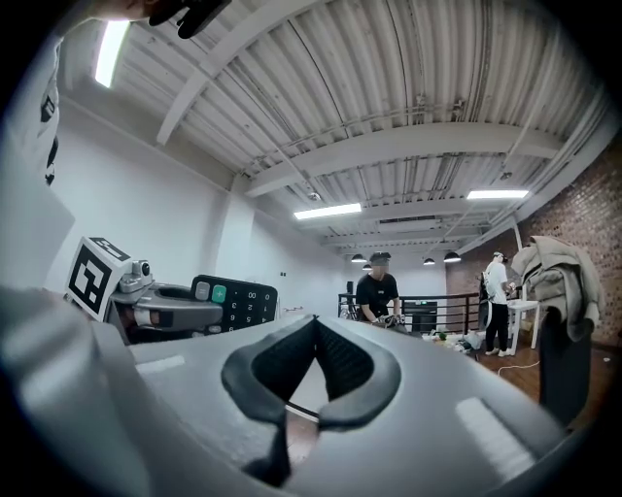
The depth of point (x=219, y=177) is 202 centimeters.
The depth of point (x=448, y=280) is 438 centimeters.
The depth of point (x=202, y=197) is 188 centimeters.
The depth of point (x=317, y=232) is 507 centimeters.
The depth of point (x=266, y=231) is 314 centimeters.
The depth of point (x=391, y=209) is 298 centimeters.
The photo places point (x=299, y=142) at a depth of 168 centimeters.
